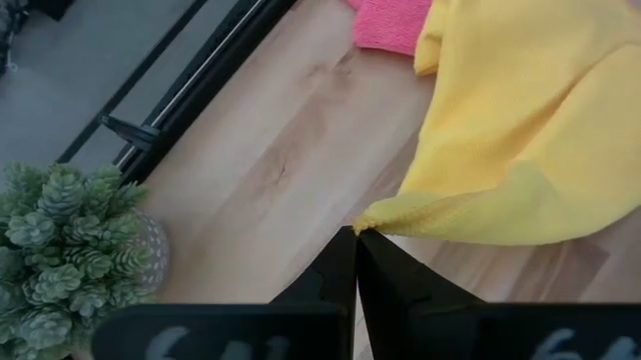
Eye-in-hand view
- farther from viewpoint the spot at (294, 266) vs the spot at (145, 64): the spot at (145, 64)
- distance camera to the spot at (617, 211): 0.18 m
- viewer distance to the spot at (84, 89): 1.74 m
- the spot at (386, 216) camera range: 0.10 m
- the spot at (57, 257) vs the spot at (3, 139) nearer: the spot at (57, 257)
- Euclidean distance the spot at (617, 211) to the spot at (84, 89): 2.20 m
